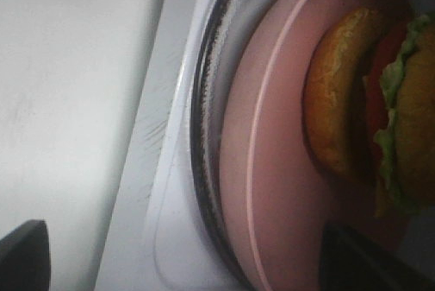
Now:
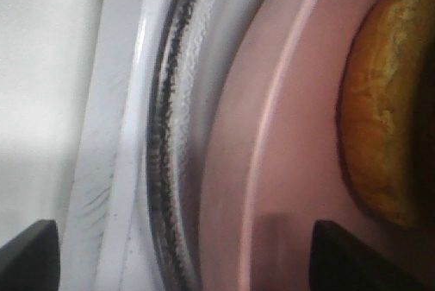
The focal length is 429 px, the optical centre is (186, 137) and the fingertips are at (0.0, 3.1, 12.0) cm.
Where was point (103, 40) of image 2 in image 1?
[164, 25]
